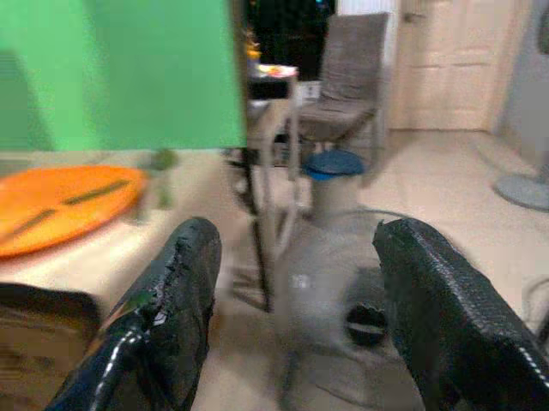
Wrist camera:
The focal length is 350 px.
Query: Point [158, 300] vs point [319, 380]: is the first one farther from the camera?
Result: no
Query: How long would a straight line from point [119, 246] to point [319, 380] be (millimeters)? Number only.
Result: 745
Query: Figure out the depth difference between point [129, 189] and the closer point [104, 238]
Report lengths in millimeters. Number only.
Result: 70
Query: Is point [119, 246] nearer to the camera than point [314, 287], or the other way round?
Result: point [119, 246]
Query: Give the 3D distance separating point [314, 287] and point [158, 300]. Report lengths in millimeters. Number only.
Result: 747
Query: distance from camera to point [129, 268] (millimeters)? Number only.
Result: 352
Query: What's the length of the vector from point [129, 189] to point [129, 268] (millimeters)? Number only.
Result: 140
